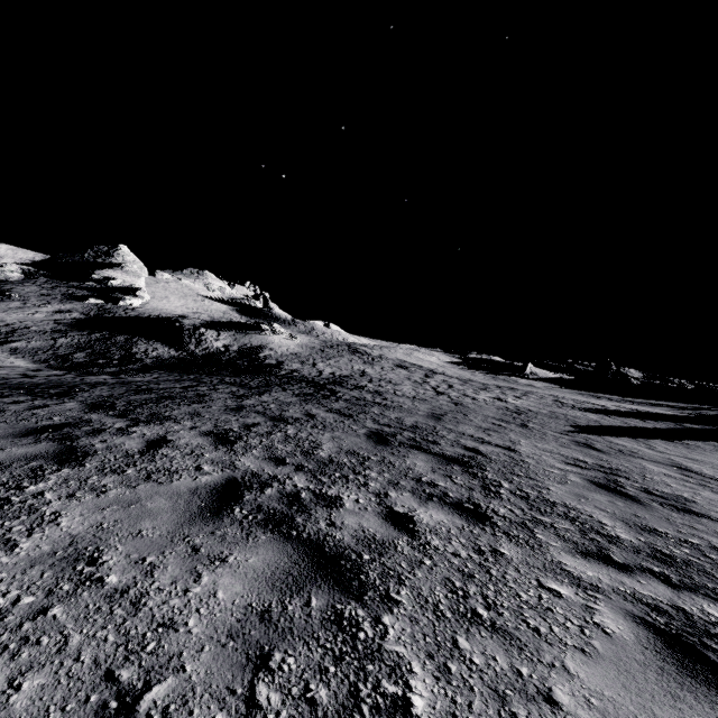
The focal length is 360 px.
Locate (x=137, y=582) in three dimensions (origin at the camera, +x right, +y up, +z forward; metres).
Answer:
(-1.50, -1.51, 2.43)

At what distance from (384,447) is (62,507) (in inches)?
190

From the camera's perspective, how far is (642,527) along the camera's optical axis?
14.4ft

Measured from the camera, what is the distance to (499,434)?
9578 mm

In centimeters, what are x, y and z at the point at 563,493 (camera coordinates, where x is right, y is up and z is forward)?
(305, -200, 535)

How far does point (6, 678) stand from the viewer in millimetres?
1684

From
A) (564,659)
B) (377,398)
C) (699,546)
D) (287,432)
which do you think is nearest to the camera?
(564,659)

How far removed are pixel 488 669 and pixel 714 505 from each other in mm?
6104

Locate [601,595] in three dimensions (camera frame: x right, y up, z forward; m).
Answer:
(1.93, -1.88, 2.86)

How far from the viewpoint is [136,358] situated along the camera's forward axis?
86.4 feet

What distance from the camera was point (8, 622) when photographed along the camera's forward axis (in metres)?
2.01

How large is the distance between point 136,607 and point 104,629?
7.8 inches

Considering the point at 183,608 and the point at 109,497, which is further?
the point at 109,497

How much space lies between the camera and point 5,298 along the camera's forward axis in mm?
42219

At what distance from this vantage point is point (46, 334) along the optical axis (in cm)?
2938

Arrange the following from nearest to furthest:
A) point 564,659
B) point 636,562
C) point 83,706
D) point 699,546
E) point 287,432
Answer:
point 83,706, point 564,659, point 636,562, point 699,546, point 287,432

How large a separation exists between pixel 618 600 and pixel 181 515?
3805 millimetres

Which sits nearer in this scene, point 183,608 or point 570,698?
point 570,698

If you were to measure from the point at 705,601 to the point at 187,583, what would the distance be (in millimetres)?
4094

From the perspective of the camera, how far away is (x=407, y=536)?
3.44 metres

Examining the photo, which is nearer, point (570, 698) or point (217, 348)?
point (570, 698)

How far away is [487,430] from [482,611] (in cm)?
806

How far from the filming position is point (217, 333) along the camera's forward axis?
37000mm
